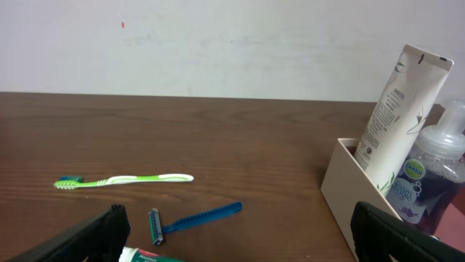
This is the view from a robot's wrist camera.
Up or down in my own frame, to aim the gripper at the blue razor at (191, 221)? down
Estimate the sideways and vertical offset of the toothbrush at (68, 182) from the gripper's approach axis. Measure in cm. left by 23.4, down by 13.7
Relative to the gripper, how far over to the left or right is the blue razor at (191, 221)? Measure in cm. left by 5.2
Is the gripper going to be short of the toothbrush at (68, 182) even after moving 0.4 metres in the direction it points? No.
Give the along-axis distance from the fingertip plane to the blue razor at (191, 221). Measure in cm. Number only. 14.0
